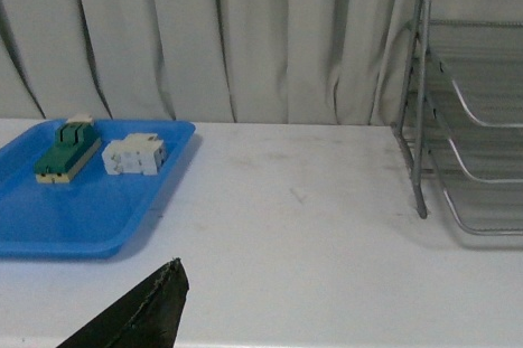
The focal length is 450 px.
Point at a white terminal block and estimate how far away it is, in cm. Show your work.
Pixel: (136, 152)
Edges: (103, 154), (166, 154)
Apparent size = 166 - 103 = 63 px
Real size ≈ 8.3 cm
Depth = focal length · real size / apparent size = 450 · 8.3 / 63 = 59.3 cm
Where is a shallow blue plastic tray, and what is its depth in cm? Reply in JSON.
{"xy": [28, 216], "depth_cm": 54.7}
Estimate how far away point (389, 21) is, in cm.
66.1
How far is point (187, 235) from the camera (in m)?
0.520
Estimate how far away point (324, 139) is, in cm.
74.7
